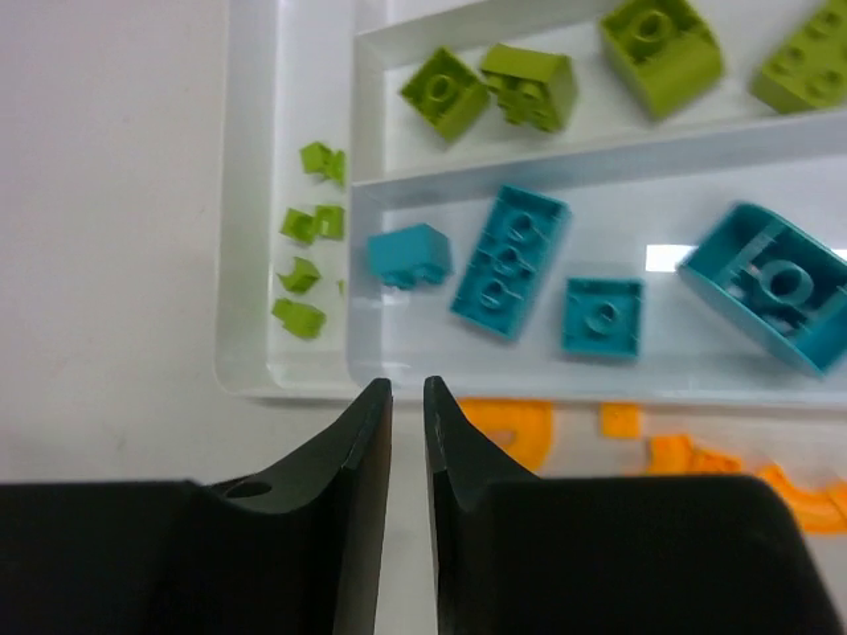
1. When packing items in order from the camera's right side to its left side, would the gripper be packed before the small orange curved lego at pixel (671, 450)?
No.
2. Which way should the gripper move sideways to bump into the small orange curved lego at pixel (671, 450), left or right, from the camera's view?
Right.
